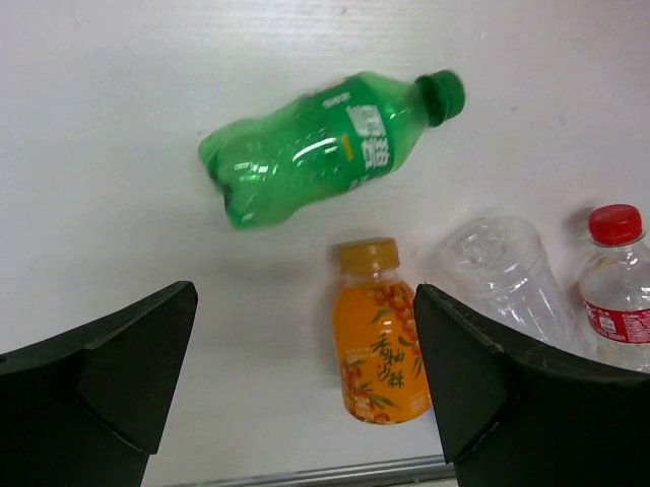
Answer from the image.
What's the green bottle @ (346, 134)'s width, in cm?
Around 5.6 cm across.
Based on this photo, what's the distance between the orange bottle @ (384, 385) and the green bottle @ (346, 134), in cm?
It comes to 15.3 cm.
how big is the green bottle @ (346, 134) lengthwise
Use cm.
It's about 15.5 cm long.
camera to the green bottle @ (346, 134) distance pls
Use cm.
That's 20.6 cm.
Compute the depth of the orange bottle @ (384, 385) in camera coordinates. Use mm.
248 mm, roughly.
